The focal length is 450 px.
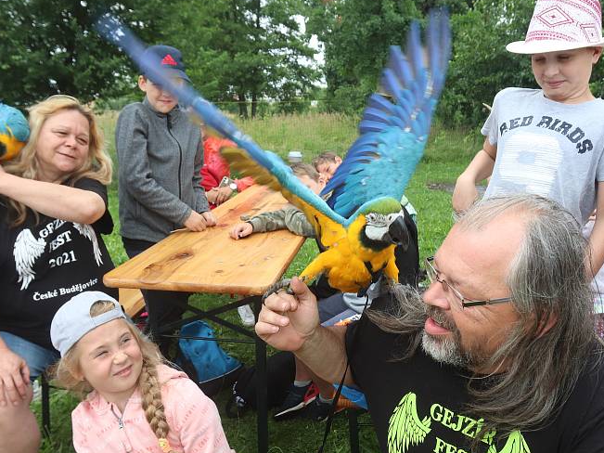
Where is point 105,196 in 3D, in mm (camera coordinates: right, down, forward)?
(-897, -137, 2133)

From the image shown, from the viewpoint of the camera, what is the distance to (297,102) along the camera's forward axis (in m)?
12.5

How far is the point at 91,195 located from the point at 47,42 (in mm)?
6729

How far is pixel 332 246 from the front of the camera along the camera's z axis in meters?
1.72

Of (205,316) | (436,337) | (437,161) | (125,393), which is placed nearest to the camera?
(436,337)

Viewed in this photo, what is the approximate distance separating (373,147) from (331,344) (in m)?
1.19

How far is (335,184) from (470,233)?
1277 mm

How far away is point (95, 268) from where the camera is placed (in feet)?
7.01

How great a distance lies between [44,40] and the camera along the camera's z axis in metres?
7.31

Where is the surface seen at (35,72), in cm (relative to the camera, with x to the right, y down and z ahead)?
(-409, -236, 727)

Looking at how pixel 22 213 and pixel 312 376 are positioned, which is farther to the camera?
pixel 312 376

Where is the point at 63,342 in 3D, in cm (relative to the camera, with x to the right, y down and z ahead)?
(-85, 42, 167)

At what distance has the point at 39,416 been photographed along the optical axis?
2807 millimetres

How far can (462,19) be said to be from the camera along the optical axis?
9.87m

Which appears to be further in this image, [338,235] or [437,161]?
[437,161]

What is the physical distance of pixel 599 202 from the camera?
1769mm

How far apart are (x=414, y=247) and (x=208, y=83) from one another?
9438 millimetres

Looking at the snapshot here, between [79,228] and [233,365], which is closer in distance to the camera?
[79,228]

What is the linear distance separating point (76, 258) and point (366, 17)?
1159 cm

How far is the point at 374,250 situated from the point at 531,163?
2.61ft

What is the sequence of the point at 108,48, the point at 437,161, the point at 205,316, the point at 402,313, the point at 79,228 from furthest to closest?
the point at 437,161
the point at 108,48
the point at 205,316
the point at 79,228
the point at 402,313

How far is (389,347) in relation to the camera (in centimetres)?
130

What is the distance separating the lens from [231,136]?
145cm
